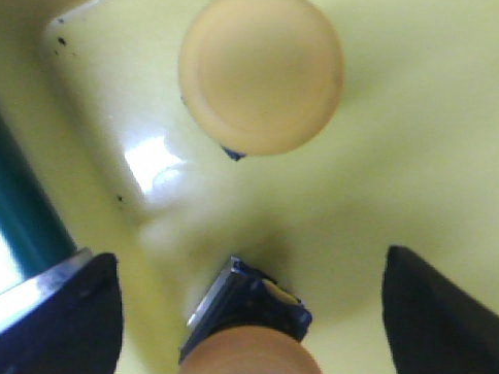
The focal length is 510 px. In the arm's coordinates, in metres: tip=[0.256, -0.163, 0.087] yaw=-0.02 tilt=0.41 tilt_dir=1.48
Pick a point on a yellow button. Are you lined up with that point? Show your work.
Yellow button: pixel (261, 59)
Spot straight below the gripper: (255, 244)
Gap right in the image ≈ 0.001 m
Gap up in the image ≈ 0.054 m
Image right, in the arm's axes = (cos(yaw), sin(yaw)) = (cos(-0.02), sin(-0.02)) = (1.000, -0.020)
Image up, in the arm's axes = (-sin(yaw), cos(yaw)) = (0.020, 1.000)
Move = gap right × image right + gap up × image up = 0.001 × (1.000, -0.020) + 0.054 × (0.020, 1.000) = (0.002, 0.054) m
Goal = tip + move = (0.256, -0.163) + (0.002, 0.054) = (0.258, -0.109) m
Length of the move = √(0.002² + 0.054²) = 0.054 m
Lined up (within 0.02 m)? 0.054 ≥ 0.02, so no
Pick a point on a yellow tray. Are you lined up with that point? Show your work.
Yellow tray: pixel (446, 157)
Spot straight below the gripper: (255, 244)
Gap right in the image ≈ 0.075 m
Gap up in the image ≈ 0.033 m
Image right, in the arm's axes = (cos(yaw), sin(yaw)) = (cos(-0.02), sin(-0.02)) = (1.000, -0.020)
Image up, in the arm's axes = (-sin(yaw), cos(yaw)) = (0.020, 1.000)
Move = gap right × image right + gap up × image up = 0.075 × (1.000, -0.020) + 0.033 × (0.020, 1.000) = (0.076, 0.032) m
Goal = tip + move = (0.256, -0.163) + (0.076, 0.032) = (0.332, -0.131) m
Length of the move = √(0.076² + 0.032²) = 0.082 m
Lined up (within 0.02 m)? 0.082 ≥ 0.02, so no
